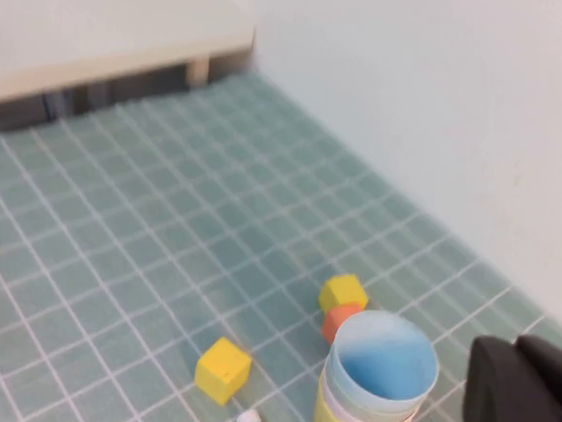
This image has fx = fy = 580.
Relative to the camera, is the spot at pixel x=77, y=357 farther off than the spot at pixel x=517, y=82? no
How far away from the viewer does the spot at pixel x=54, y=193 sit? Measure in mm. 678 millimeters
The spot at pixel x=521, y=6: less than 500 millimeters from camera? no
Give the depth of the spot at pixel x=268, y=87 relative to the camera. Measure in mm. 929 millimeters
